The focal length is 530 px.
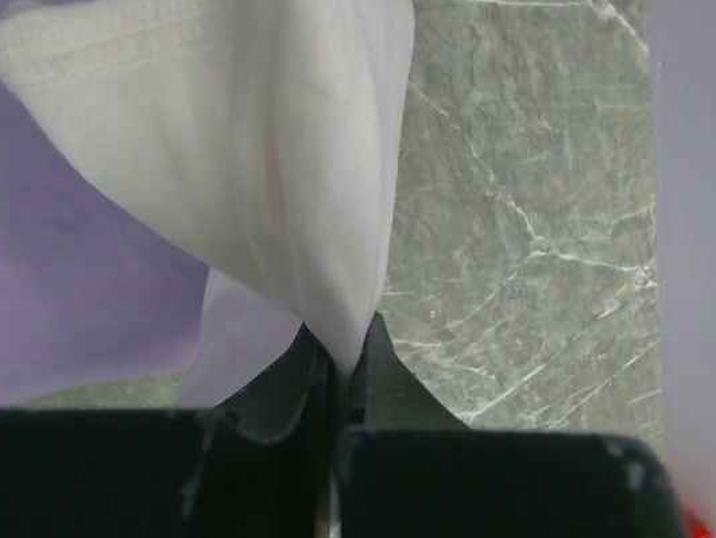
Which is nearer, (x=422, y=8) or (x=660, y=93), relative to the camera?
(x=422, y=8)

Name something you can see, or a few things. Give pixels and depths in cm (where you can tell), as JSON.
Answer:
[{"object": "lavender shirt", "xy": [39, 243], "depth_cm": 25.1}, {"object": "white cloth", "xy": [283, 162]}]

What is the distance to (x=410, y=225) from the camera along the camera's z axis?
0.434 metres

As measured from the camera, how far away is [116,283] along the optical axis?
0.894 feet

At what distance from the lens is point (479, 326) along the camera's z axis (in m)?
0.508

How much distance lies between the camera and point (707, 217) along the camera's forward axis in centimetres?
49.6

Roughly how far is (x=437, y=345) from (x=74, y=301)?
1.052 ft

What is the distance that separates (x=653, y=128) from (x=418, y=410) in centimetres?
52.3

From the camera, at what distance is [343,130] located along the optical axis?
0.394 feet

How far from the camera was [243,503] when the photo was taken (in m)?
0.045

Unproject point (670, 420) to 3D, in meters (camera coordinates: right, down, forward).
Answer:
(0.425, 0.205, 0.701)

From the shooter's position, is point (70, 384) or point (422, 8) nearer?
point (70, 384)

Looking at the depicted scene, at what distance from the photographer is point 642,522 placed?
0.097ft

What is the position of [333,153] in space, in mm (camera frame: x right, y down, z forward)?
(-5, -26, 119)

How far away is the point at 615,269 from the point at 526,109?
22.3 cm

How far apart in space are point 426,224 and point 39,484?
1.369 feet

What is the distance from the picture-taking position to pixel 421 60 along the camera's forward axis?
1.252ft
